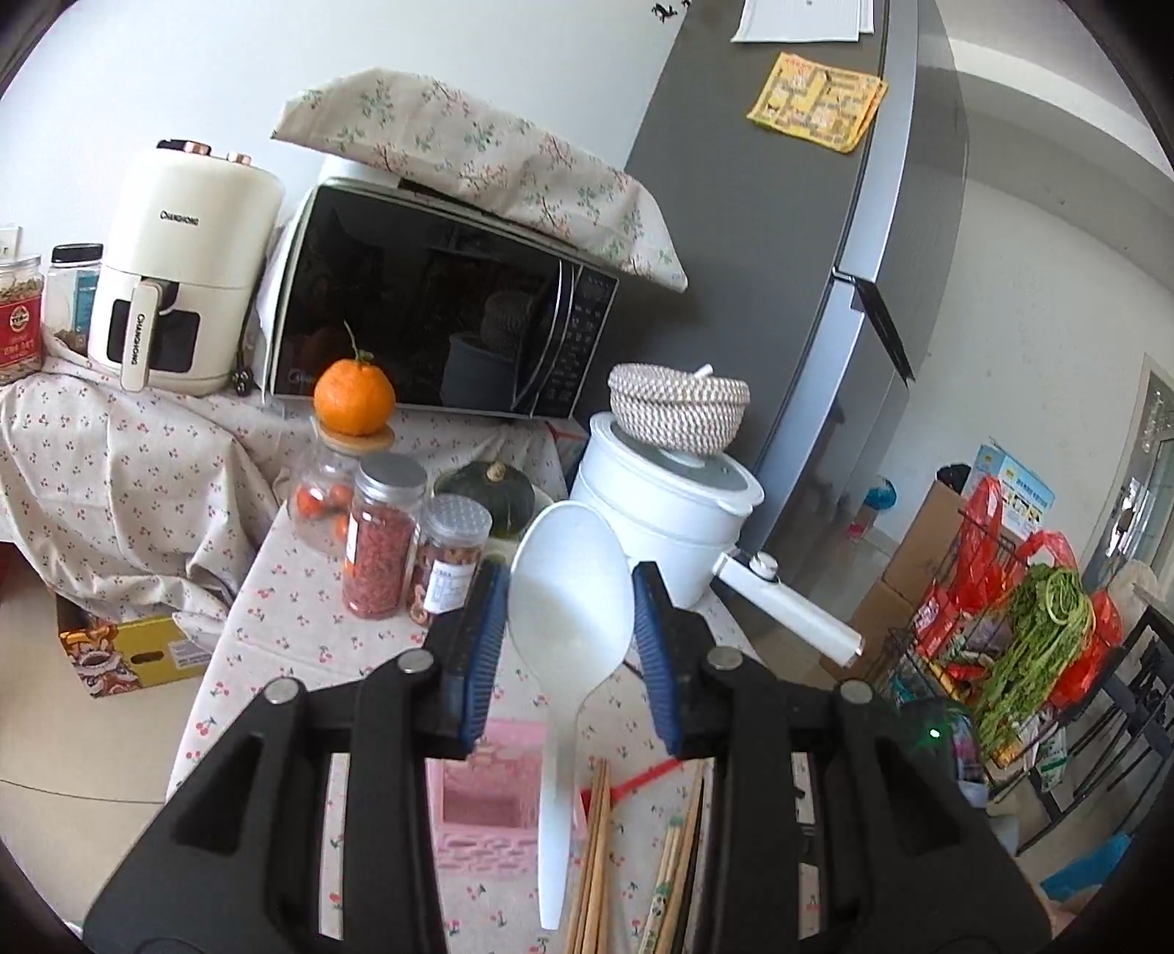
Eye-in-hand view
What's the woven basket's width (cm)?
9.1 centimeters

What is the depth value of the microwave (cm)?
50.9 centimeters

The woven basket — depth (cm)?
48.8 centimeters

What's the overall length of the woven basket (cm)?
15.9 centimeters

